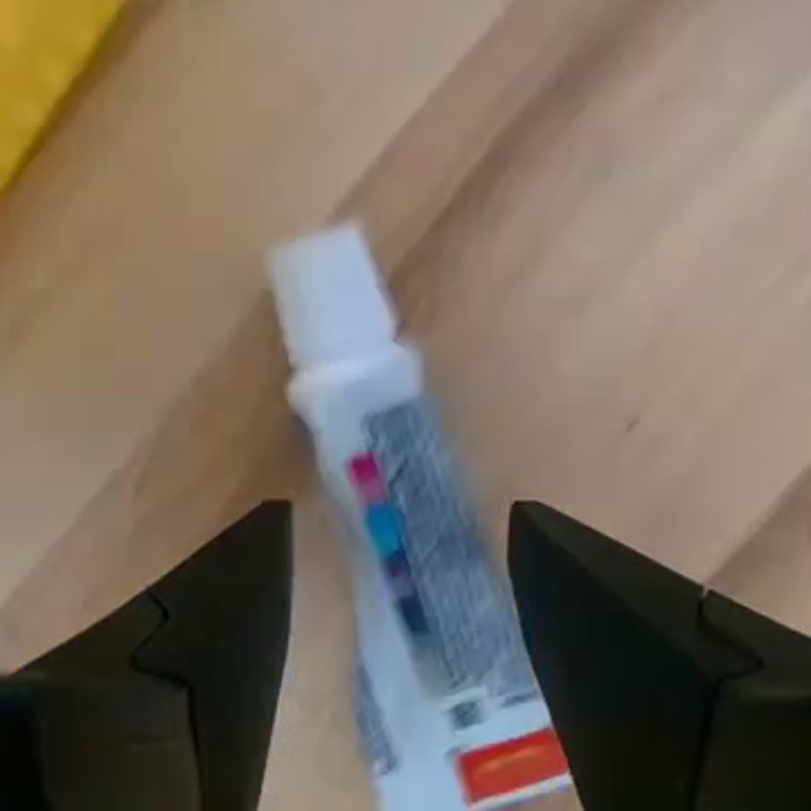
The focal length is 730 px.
**Question:** Suppose the image is rotated so its left edge becomes the top edge. Would the white cap at (336, 312) be below or above the white tube?
**Answer:** above

**Question:** After releasing the white cap at (336, 312), which way in the camera image should the wrist move to get to the white tube, left or right?
**Answer:** right

